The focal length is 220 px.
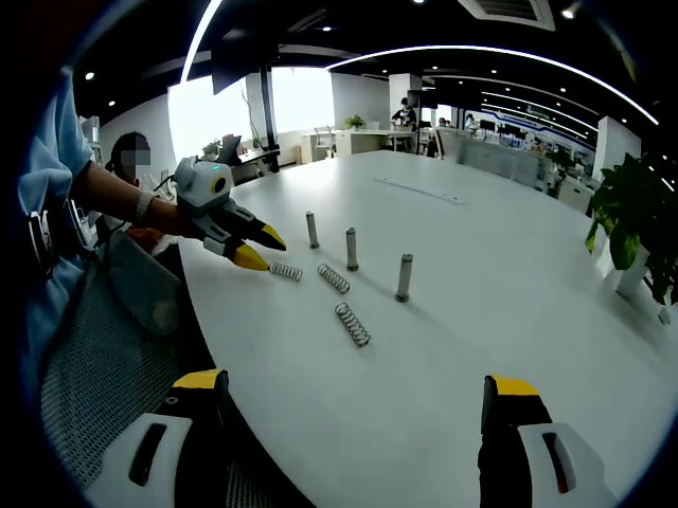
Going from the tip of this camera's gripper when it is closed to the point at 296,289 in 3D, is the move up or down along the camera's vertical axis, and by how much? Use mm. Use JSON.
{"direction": "up", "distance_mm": 37}

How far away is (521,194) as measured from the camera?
0.610m

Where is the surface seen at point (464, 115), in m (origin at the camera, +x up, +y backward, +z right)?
(3.259, -3.454, 2.432)

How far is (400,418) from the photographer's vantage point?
0.486 feet

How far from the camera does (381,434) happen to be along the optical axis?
139mm

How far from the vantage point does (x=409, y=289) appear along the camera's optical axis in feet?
0.879

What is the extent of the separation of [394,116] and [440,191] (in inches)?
148.06

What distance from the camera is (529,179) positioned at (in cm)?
72.5

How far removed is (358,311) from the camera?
24.4 centimetres

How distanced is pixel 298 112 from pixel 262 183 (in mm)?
4146

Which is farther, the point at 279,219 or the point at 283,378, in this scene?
the point at 279,219

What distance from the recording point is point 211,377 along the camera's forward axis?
0.285 feet

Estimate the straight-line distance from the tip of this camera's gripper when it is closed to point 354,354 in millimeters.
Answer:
78

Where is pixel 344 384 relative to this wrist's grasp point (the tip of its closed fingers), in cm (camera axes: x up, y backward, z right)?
(-3.8, -5.2, -0.8)

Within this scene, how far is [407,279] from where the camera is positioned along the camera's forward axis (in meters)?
0.235

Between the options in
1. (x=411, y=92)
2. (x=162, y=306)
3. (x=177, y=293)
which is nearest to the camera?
(x=162, y=306)

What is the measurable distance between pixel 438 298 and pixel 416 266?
2.64 inches

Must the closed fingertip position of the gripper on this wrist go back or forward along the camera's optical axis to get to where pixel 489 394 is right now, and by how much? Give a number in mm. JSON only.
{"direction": "back", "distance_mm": 46}

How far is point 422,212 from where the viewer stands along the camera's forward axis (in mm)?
449

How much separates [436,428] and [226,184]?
370 millimetres

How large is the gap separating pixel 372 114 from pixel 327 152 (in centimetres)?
186.1

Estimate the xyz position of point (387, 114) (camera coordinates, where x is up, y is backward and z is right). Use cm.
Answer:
(390.2, -461.2, 95.2)

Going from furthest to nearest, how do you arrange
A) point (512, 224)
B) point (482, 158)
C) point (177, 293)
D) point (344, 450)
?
point (482, 158) > point (512, 224) > point (177, 293) > point (344, 450)

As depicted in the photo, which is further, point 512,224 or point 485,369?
point 512,224

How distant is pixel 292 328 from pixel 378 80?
6.052 meters

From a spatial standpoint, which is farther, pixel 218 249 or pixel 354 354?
pixel 218 249

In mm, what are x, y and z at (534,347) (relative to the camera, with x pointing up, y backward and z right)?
(-87, -176, 207)
